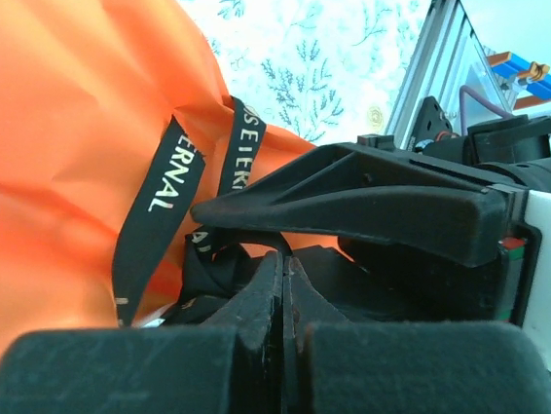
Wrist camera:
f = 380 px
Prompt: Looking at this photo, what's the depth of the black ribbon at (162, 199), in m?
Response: 0.190m

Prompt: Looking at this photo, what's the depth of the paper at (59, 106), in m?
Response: 0.159m

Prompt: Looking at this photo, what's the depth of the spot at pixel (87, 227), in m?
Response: 0.176m

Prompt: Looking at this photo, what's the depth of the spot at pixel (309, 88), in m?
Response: 0.352m

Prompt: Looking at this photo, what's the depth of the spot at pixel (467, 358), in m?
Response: 0.031m

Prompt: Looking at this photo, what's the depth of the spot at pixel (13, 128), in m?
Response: 0.154m

